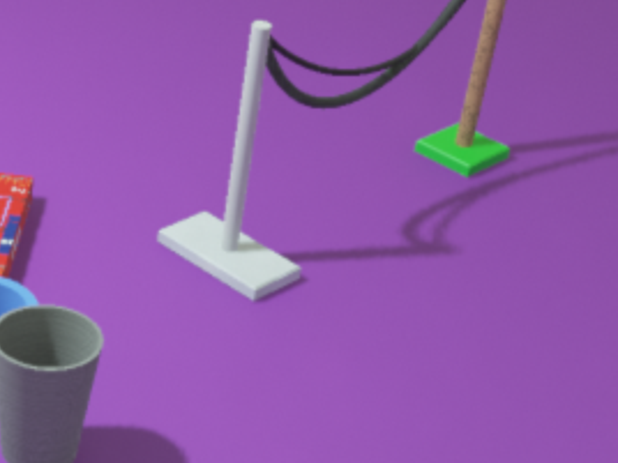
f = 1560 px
distance camera pixel (3, 413)
(Unit: feet)
around 3.7 feet

Which is the more distant of pixel (252, 97) and pixel (14, 332)?
pixel (252, 97)

Taking 6.9 feet as the threshold, is pixel (12, 245) beyond it from the camera? Return a boolean.
false

Say the depth of pixel (65, 353). (Unit: feet)
around 3.9 feet

